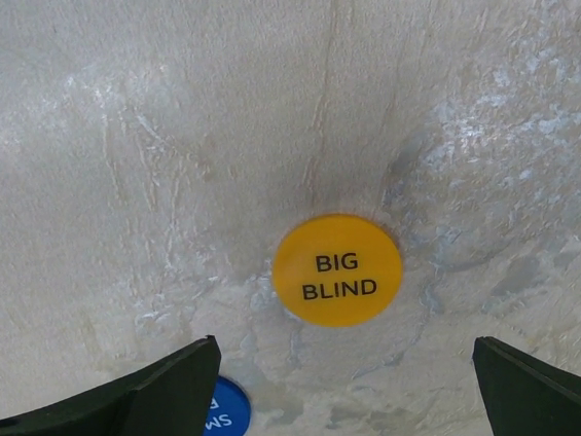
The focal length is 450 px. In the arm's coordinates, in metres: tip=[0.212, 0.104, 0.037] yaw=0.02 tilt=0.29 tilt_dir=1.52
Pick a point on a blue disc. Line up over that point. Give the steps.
Blue disc: pixel (228, 418)
Where the gripper would land: (344, 294)
Error right in the picture ≈ -0.053 m
Error up in the picture ≈ -0.067 m
Picture right, in the arm's axes = (cos(yaw), sin(yaw)) = (cos(0.02), sin(0.02)) = (1.000, 0.020)
Picture up, in the arm's axes = (-sin(yaw), cos(yaw)) = (-0.020, 1.000)
Move = error right * picture right + error up * picture up = -0.053 * (1.000, 0.020) + (-0.067) * (-0.020, 1.000) = (-0.052, -0.068) m
New position = tip + move = (0.212, 0.104) + (-0.052, -0.068) = (0.160, 0.036) m
Distance to move = sqrt((-0.052)^2 + (-0.068)^2) = 0.086 m
Already lined up (within 0.02 m)? 0.086 >= 0.02, so no
